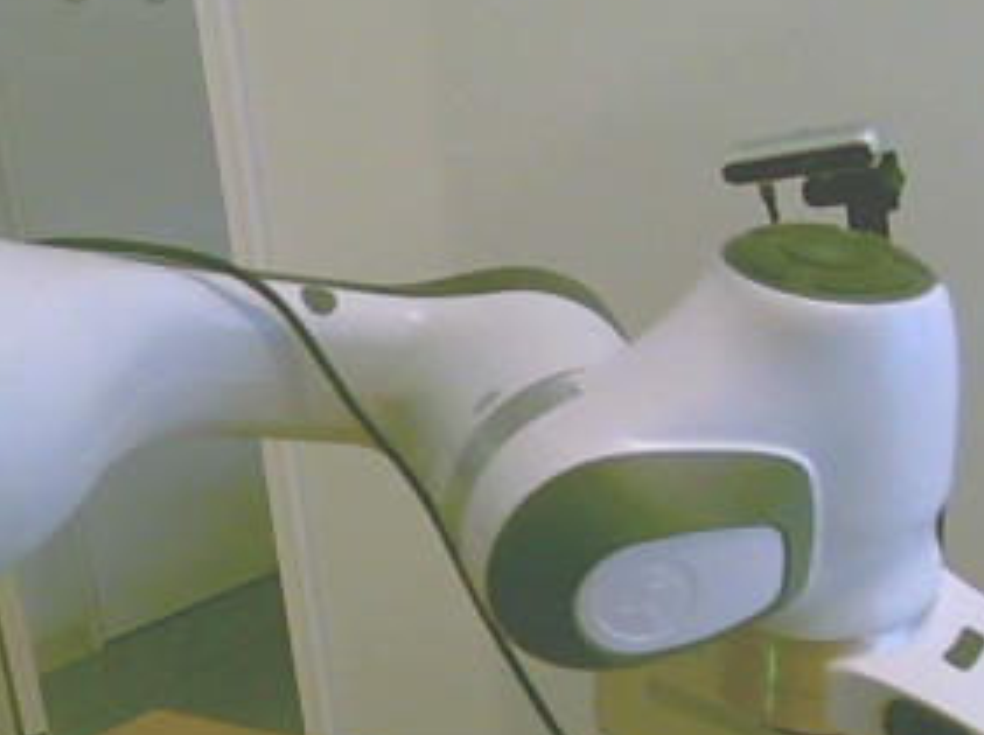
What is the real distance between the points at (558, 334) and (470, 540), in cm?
8.7
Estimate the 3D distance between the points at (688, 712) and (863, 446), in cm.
18.0
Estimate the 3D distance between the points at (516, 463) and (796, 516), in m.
0.090
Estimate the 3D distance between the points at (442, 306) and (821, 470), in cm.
15.6
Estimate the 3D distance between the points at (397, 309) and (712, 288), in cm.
12.5
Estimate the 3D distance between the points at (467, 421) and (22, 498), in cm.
16.6
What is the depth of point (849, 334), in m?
0.428
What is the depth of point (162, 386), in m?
0.479
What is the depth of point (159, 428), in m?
0.493
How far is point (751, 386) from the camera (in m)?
0.436
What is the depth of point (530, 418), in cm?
45.8
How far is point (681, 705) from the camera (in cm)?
59.3
